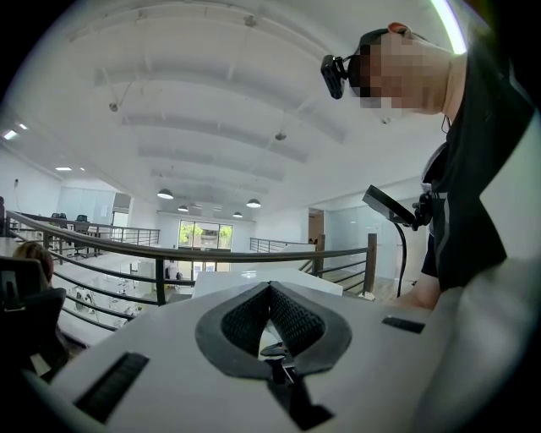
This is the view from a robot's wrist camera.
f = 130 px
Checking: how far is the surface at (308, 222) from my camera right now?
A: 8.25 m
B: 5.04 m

B

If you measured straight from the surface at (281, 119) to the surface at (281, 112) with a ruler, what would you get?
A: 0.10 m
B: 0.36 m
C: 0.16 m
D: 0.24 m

D

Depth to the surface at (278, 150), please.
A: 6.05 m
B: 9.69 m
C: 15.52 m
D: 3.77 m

D

